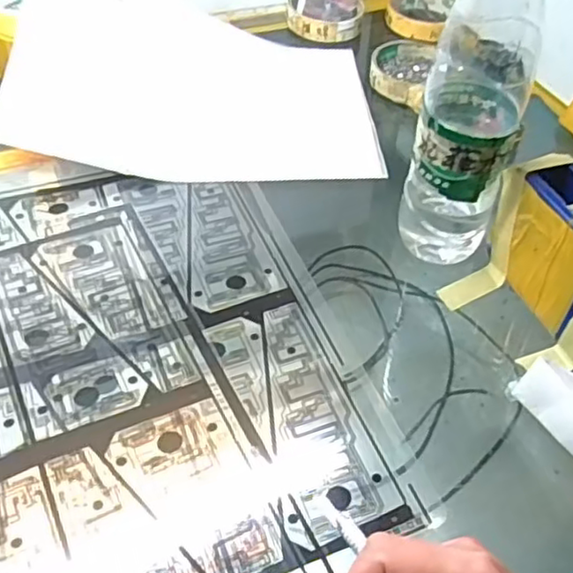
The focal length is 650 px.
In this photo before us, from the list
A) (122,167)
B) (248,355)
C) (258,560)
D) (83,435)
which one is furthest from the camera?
(122,167)

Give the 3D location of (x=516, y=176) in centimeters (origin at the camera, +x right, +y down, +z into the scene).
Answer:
(15.1, -7.2, 41.5)

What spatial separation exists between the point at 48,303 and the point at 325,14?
444mm

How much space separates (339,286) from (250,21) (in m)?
0.315

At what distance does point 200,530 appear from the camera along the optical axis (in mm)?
330

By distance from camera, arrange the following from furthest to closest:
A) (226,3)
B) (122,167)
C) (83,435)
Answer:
1. (226,3)
2. (122,167)
3. (83,435)

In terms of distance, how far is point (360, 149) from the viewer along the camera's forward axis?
22.06 inches

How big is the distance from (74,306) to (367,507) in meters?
0.227

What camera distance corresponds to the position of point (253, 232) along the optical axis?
0.483 m

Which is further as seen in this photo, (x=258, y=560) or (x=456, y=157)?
(x=456, y=157)

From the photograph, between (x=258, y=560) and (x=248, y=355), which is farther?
(x=248, y=355)

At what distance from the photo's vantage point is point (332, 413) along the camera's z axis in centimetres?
37.8

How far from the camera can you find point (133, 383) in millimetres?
391

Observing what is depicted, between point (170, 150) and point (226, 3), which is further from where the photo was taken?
point (226, 3)

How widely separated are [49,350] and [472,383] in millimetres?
375

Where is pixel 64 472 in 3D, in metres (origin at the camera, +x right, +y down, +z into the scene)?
(-0.117, 0.099, 0.354)

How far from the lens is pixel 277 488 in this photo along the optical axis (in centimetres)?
34.5

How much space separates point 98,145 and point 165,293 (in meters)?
0.158

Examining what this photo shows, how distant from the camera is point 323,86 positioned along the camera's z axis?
625 mm

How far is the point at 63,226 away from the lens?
1.598 feet

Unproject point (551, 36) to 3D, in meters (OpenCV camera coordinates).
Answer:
(0.262, -0.247, 0.623)

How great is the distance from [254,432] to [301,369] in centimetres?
5.2

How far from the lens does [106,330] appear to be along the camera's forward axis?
41.9 cm
